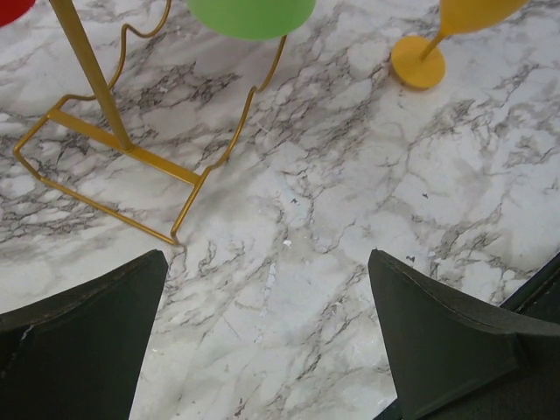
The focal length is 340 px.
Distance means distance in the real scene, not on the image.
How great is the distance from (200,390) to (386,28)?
498mm

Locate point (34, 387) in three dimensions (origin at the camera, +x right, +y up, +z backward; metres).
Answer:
(-0.051, -0.036, -0.070)

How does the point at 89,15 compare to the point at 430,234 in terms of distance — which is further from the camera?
the point at 89,15

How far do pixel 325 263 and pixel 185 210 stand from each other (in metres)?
0.147

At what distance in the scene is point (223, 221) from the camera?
34.5cm

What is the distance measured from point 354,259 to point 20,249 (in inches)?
12.42

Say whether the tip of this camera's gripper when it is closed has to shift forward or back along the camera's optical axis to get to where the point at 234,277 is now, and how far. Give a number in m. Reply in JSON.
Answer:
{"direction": "forward", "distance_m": 0.179}

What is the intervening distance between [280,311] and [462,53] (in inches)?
17.22

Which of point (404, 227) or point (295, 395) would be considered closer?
point (295, 395)

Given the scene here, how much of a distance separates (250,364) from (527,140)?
1.446 ft

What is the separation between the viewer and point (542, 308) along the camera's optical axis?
0.367 m

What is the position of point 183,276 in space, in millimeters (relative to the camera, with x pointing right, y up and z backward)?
(-94, -58, -322)

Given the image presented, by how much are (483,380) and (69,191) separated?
0.365 meters

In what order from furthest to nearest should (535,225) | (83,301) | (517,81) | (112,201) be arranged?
(517,81), (535,225), (112,201), (83,301)

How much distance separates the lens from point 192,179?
306 mm

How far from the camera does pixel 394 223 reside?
0.373m

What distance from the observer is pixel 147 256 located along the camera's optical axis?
0.434 ft

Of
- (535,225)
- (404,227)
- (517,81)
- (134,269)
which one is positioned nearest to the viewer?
(134,269)

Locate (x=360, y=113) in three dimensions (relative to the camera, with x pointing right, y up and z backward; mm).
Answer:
(95, 123, -417)

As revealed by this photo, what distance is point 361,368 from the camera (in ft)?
1.043

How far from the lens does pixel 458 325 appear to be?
7.5cm

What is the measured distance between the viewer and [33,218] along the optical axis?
31.8 centimetres

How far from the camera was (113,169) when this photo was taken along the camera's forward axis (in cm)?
34.6

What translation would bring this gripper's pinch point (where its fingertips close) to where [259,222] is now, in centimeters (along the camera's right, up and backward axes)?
(-1.7, 1.0, -20.1)

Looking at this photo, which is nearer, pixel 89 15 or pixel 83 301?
pixel 83 301

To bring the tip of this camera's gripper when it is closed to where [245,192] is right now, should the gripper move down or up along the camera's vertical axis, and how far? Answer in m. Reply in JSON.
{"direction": "up", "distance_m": 0.042}

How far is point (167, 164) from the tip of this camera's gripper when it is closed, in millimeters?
195
